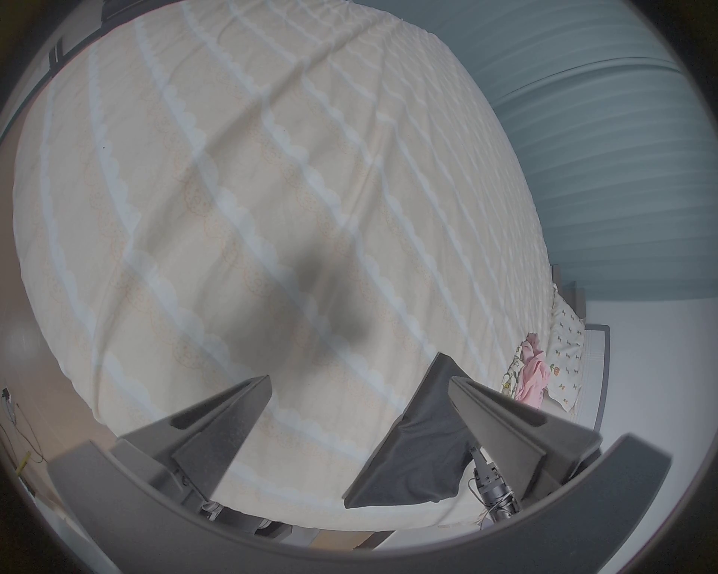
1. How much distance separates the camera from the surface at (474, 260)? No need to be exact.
around 31 centimeters
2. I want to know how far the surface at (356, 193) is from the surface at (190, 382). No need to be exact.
around 22 centimeters
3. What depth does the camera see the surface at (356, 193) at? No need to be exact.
around 18 centimeters
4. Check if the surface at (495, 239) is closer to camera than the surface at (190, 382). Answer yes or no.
no
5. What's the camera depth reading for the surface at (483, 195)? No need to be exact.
around 35 centimeters
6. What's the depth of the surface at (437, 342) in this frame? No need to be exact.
around 25 centimeters
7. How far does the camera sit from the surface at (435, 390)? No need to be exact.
around 23 centimeters
